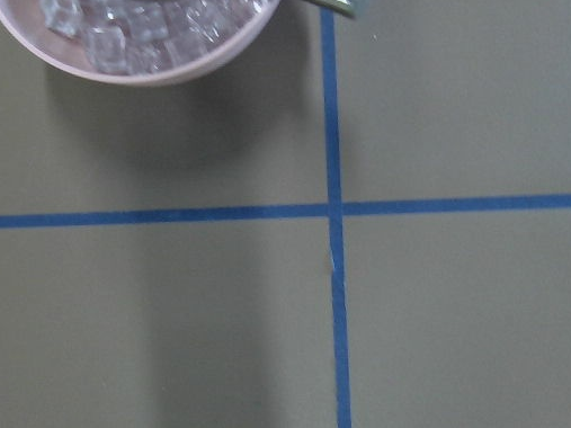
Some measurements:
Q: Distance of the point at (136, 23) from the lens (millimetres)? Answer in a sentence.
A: From where the picture was taken, the point at (136, 23) is about 343 millimeters away.
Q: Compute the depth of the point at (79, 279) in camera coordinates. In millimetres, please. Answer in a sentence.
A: The distance between the lens and the point at (79, 279) is 394 millimeters.
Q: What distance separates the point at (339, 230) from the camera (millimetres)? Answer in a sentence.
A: The camera is separated from the point at (339, 230) by 385 millimeters.
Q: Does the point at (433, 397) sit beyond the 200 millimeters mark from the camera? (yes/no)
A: Yes
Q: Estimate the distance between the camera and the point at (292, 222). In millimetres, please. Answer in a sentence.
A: The point at (292, 222) appears at a camera distance of 386 millimeters.
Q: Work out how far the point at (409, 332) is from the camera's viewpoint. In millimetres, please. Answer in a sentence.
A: The distance between the lens and the point at (409, 332) is 383 millimeters.
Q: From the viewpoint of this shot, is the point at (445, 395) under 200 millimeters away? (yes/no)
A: No
